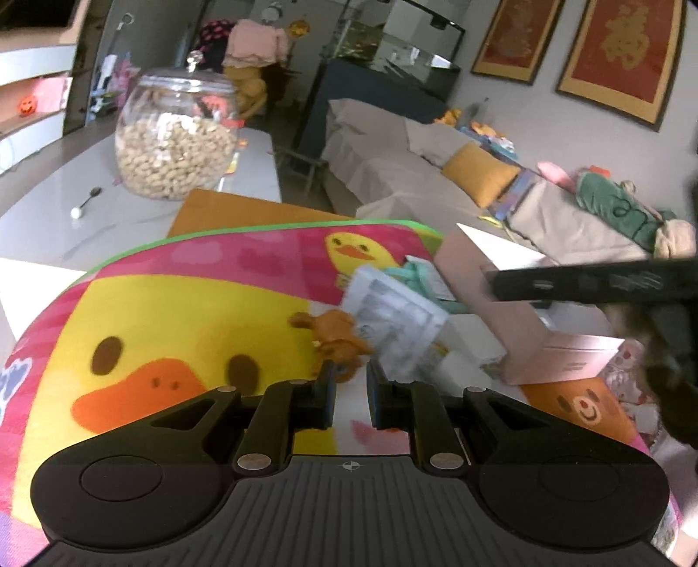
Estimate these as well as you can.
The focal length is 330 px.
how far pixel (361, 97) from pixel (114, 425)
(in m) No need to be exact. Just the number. 2.31
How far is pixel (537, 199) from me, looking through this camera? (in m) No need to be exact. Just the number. 1.20
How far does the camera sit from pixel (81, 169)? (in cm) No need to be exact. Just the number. 54
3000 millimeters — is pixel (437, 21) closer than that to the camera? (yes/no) yes
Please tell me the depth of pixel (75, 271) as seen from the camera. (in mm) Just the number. 339
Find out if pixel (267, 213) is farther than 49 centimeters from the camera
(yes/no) no
